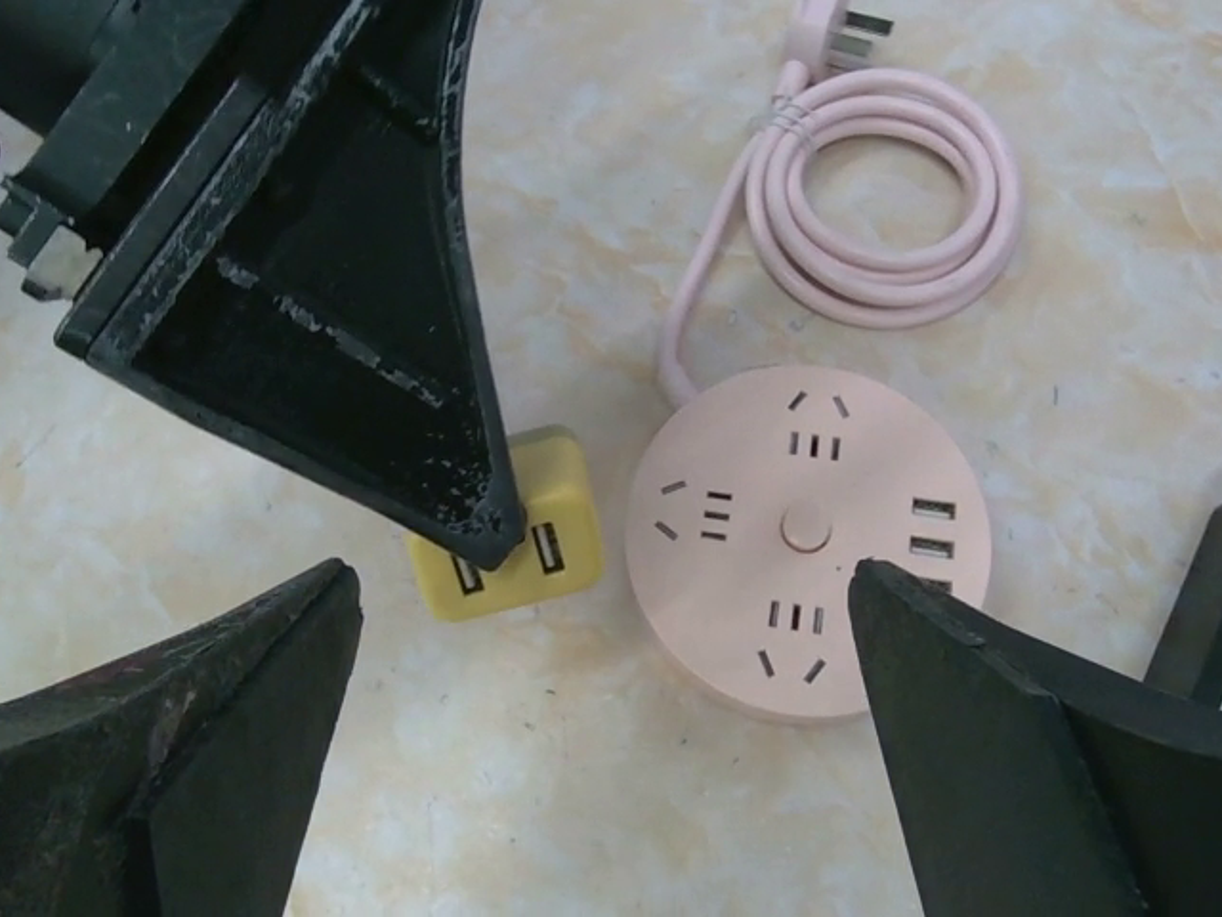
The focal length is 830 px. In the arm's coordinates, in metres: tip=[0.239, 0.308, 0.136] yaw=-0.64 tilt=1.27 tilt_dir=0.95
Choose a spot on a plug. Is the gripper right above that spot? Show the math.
Plug: at (550, 568)
Spot straight below the gripper: (634, 681)
Gap right in the image ≈ -0.014 m
Gap up in the image ≈ 0.009 m
Image right, in the arm's axes = (cos(yaw), sin(yaw)) = (cos(-0.64), sin(-0.64)) = (0.802, -0.597)
Image up, in the arm's axes = (-sin(yaw), cos(yaw)) = (0.597, 0.802)
Move = gap right × image right + gap up × image up = -0.014 × (0.802, -0.597) + 0.009 × (0.597, 0.802) = (-0.006, 0.016) m
Goal = tip + move = (0.239, 0.308) + (-0.006, 0.016) = (0.233, 0.324) m
Distance to move = √((-0.006)² + 0.016²) = 0.017 m
Lined up (within 0.02 m)? 0.017 < 0.02, so yes
